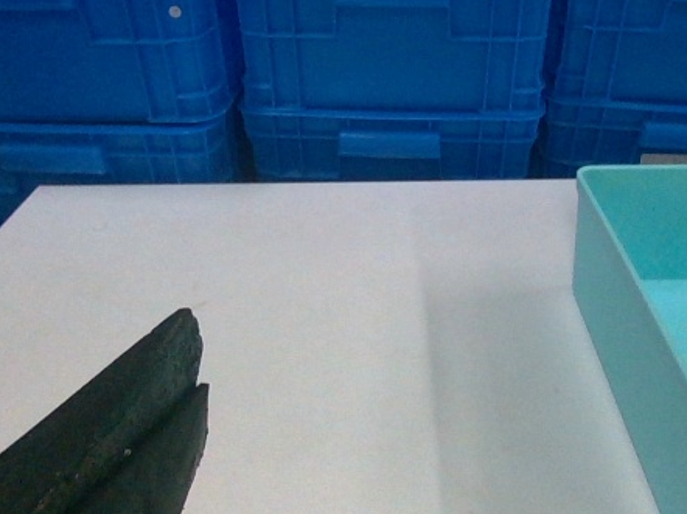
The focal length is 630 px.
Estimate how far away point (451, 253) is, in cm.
51.6
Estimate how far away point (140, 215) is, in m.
0.564
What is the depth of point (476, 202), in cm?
58.2
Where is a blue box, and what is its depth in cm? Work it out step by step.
Position in the image: (429, 27)
Edges: (238, 3), (550, 3)
Size in the image = 550 - 238 = 312 px
Real size ≈ 28.6 cm
Distance from the camera = focal length * real size / size in the image = 630 * 28.6 / 312 = 57.8 cm
